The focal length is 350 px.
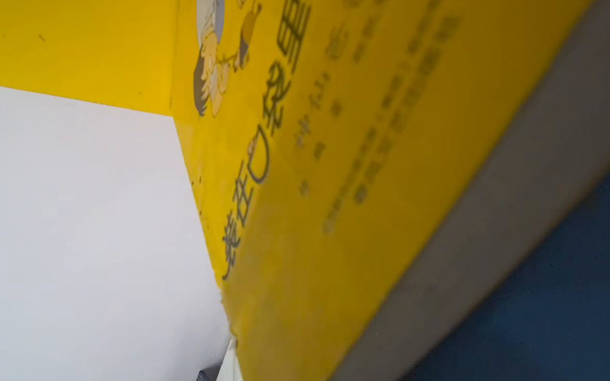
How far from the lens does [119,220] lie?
14.18 inches

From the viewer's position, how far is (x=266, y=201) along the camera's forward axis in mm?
90

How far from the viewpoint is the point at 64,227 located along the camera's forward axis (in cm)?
33.2

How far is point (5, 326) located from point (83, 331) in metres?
0.089

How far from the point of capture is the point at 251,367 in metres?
0.089

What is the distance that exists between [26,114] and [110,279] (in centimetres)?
20.1

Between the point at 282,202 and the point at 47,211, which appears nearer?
the point at 282,202

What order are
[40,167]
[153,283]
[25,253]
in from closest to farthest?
[40,167] → [25,253] → [153,283]

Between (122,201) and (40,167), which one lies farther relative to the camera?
(122,201)

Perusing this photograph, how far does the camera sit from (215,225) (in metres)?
0.121

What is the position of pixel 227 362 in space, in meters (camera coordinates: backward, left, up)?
(-0.486, 0.114, -0.236)

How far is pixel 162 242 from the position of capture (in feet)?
1.312

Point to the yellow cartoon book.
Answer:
(336,134)

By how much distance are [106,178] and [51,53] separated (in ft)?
0.541

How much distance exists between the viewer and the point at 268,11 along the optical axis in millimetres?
99

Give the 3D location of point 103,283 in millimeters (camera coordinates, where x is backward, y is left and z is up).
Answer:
(-385, 248, -107)

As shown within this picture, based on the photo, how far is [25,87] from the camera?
0.192 meters

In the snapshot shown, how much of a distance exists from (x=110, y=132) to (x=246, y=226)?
284 mm
